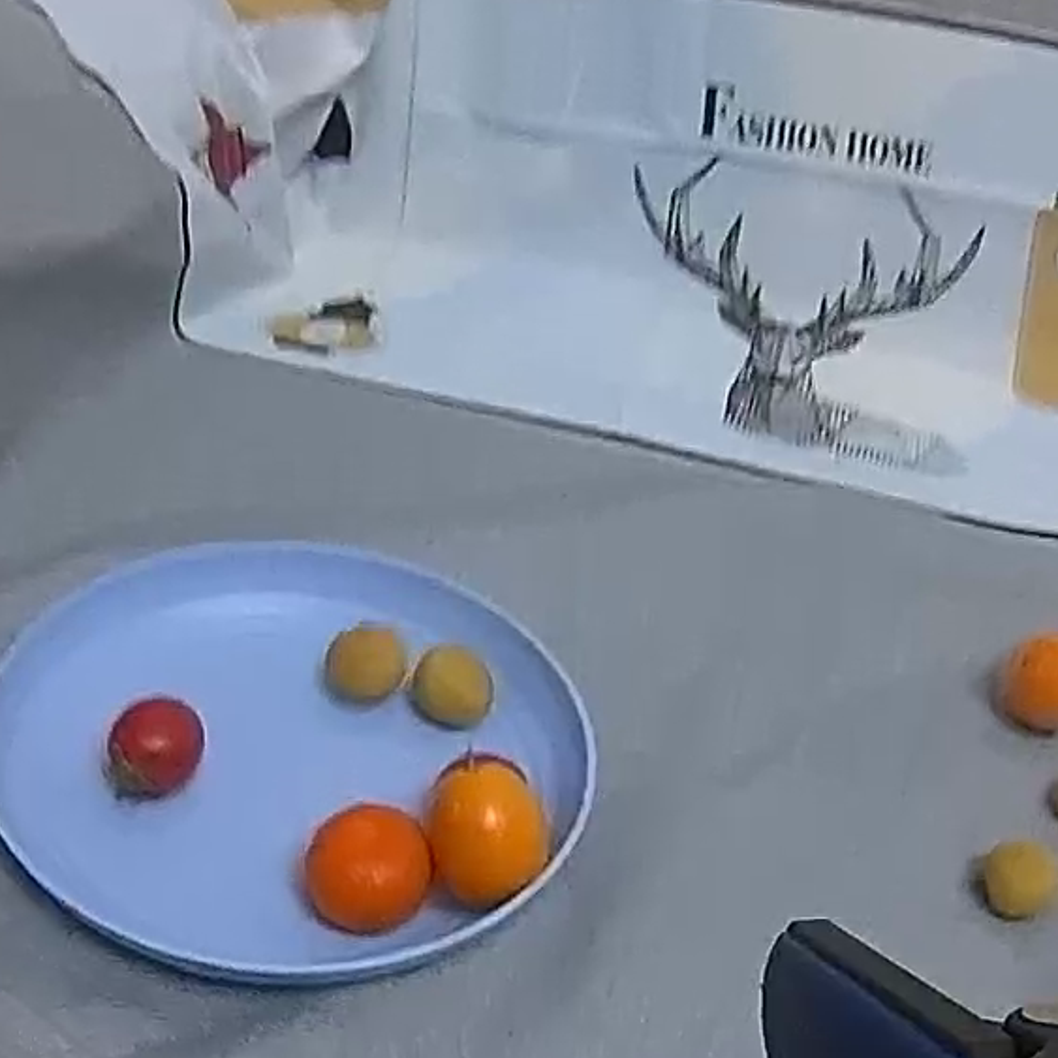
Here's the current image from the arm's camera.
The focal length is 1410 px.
> What is the depth value of the yellow fruit near (1015, 878), in cm? Format: JSON
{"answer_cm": 40.4}
> What's the actual width across the large orange near (483, 818), in cm? Format: JSON
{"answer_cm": 3.4}
